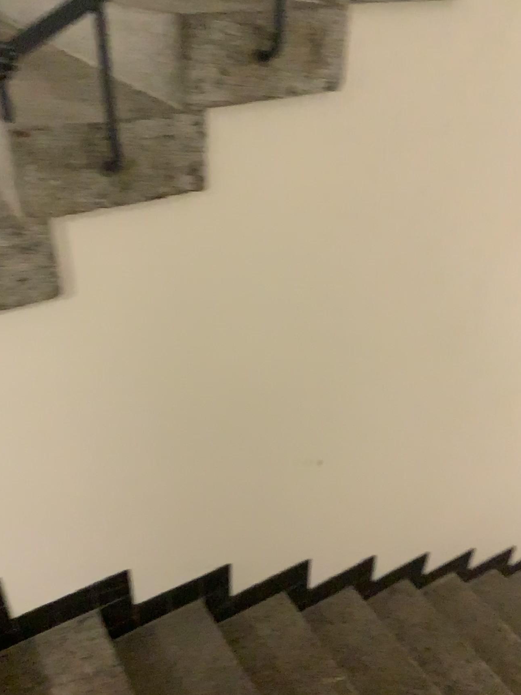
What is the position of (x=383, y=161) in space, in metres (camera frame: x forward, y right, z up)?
(1.46, 0.28, 0.42)

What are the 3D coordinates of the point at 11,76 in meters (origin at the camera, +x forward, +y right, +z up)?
(1.36, -0.53, 0.57)

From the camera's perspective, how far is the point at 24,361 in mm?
1246

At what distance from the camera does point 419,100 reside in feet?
4.66

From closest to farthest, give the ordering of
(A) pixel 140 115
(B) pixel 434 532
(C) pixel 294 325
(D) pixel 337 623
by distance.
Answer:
(A) pixel 140 115
(C) pixel 294 325
(D) pixel 337 623
(B) pixel 434 532

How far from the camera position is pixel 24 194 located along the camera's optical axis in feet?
3.48

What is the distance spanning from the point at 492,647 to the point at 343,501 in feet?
3.33

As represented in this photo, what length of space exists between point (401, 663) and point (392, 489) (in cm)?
58

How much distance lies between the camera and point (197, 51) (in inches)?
44.5

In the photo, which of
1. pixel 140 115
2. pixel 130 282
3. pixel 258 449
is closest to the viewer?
pixel 140 115

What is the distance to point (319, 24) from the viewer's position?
1195mm

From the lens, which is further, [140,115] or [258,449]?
[258,449]

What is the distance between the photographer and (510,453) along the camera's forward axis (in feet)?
8.37

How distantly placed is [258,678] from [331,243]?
1.25m

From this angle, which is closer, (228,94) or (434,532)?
(228,94)

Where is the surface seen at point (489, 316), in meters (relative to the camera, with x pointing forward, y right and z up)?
(1.99, 0.71, 0.10)

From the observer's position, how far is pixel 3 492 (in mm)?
1380

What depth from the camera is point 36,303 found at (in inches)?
46.9

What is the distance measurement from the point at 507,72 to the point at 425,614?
1907 millimetres

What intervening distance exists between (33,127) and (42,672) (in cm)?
125

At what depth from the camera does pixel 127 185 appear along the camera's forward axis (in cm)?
113

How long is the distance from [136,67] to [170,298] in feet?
1.46

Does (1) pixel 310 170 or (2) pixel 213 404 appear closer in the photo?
(1) pixel 310 170
